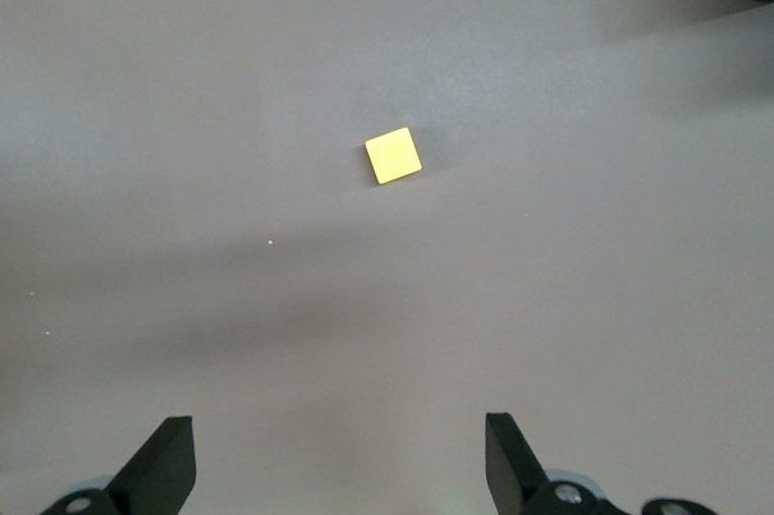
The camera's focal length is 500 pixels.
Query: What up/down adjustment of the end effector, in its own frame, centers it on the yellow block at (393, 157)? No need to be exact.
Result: 11 cm up
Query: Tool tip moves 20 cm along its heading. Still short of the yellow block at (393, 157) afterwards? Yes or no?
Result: Yes
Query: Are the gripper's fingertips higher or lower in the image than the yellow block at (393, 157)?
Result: Lower
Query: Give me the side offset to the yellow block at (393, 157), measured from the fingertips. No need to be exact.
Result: 4 cm to the right
